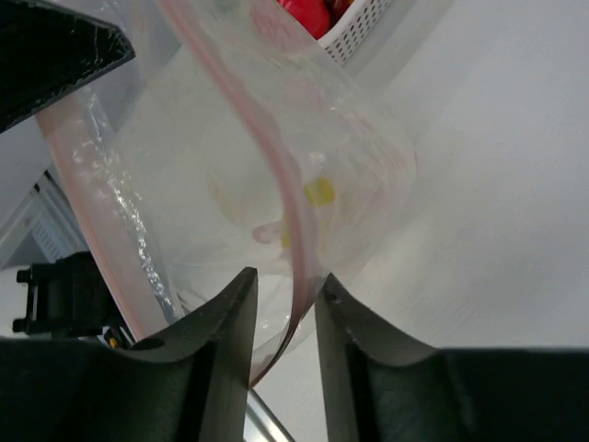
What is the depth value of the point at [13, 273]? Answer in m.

0.346 m

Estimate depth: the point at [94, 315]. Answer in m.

0.369 m

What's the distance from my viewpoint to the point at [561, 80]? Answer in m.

0.347 m

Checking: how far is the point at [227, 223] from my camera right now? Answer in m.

0.451 m

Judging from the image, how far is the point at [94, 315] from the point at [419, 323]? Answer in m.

0.331 m

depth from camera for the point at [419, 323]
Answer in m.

0.356 m

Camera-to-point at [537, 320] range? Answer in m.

0.320 m

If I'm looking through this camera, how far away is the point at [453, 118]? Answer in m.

0.379 m

